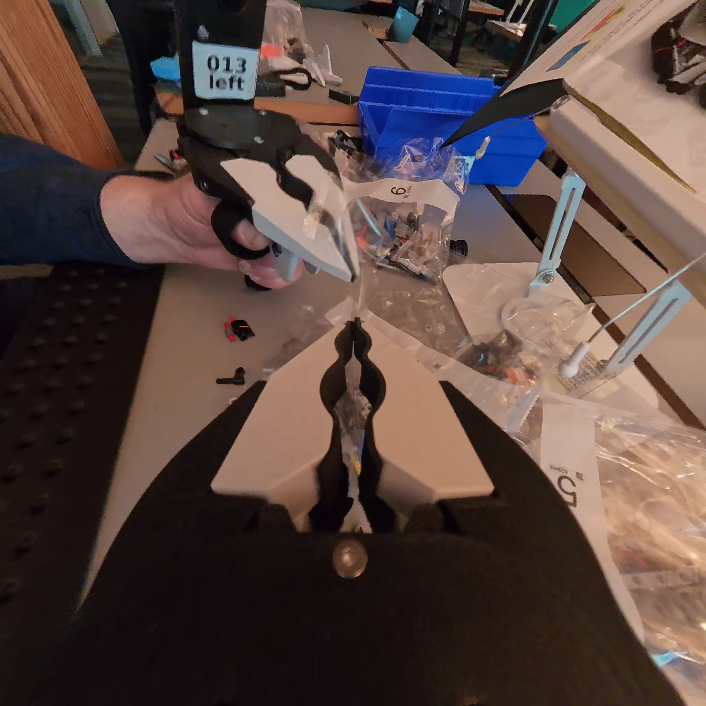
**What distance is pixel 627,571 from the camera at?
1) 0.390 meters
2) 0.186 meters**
2

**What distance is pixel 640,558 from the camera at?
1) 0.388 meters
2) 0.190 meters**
2

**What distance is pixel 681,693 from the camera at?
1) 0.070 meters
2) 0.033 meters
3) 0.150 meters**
3

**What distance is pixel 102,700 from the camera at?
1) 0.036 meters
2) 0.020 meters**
1

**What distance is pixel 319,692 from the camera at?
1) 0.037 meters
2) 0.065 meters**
1

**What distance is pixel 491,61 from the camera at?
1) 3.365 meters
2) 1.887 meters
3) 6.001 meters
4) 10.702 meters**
1

